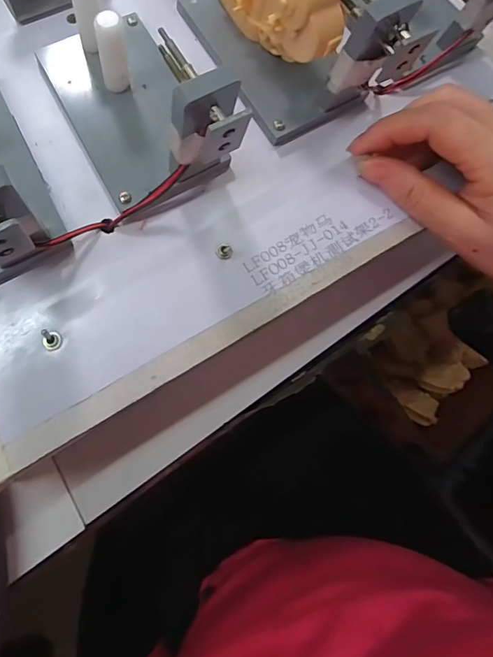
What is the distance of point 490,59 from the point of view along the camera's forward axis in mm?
291

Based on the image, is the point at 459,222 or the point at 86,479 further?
the point at 86,479

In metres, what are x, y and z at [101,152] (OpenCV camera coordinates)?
(-0.081, -0.099, 0.228)

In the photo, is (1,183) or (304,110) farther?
(304,110)

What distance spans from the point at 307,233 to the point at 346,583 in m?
0.22

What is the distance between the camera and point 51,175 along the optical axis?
0.23 meters

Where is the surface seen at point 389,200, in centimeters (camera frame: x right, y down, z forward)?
(8.0, -7.7, 26.3)

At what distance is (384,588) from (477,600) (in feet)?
0.16

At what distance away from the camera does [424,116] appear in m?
0.22

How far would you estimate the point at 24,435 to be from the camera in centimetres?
21.6

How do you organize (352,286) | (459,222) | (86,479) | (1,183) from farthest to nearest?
(352,286)
(86,479)
(459,222)
(1,183)

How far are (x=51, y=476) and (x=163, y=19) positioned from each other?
289 millimetres

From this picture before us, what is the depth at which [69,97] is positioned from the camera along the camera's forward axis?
228mm

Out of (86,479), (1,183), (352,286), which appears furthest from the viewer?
(352,286)

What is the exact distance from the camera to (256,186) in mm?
251

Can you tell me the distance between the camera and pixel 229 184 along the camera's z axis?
248mm

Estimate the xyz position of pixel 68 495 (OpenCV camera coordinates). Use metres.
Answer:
(-0.105, 0.088, 0.284)

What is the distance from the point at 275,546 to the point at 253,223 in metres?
0.27

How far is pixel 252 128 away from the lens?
0.26 meters

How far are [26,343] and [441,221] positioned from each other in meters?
0.22

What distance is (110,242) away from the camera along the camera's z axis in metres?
0.23

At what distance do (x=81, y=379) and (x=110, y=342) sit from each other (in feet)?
0.07

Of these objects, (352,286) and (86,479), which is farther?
(352,286)
